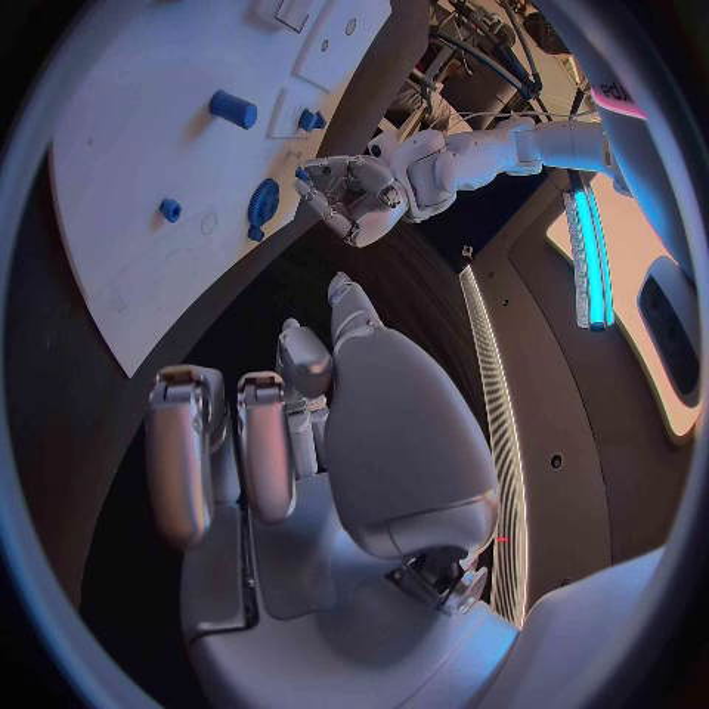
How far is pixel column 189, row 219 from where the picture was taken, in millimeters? 140 millimeters.
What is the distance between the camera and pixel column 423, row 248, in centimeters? 223.0 centimeters.
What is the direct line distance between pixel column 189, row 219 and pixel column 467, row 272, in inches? 137.8 inches.
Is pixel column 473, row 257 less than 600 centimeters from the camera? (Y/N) Y.
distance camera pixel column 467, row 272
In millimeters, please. 2786 millimeters.
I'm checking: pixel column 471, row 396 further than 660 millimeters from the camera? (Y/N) Y.
